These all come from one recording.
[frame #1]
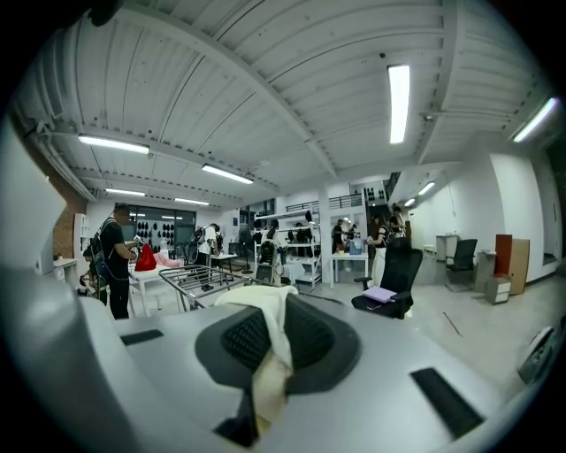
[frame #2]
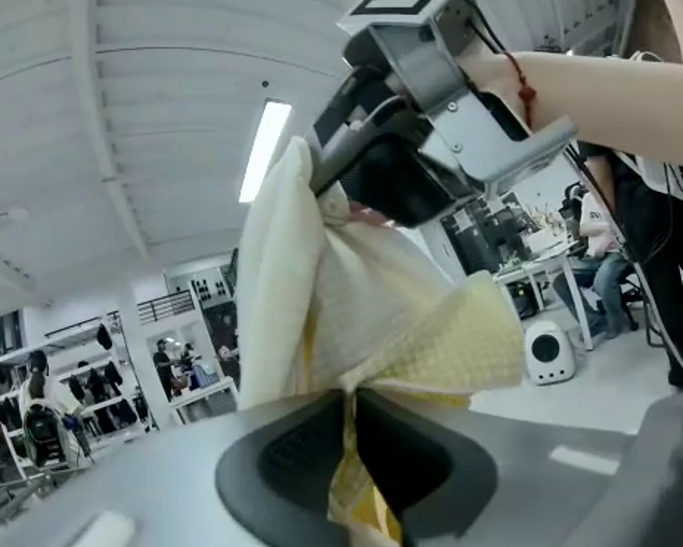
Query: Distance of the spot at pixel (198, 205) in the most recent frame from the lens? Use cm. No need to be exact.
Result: 252 cm.
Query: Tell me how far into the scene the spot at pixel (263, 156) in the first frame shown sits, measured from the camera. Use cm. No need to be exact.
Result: 258 cm.
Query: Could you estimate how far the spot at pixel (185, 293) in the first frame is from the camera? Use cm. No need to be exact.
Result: 57 cm.
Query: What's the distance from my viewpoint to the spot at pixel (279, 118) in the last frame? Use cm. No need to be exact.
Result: 145 cm.
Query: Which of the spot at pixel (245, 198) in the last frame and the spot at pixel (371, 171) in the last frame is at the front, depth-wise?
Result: The spot at pixel (371, 171) in the last frame.
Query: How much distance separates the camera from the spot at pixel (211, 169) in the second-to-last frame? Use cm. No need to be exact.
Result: 221 cm.
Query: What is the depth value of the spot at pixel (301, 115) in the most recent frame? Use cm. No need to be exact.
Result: 194 cm.
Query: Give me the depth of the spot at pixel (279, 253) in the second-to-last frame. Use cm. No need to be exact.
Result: 223 cm.
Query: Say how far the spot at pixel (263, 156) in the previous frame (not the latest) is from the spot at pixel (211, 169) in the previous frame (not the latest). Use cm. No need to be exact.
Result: 109 cm.
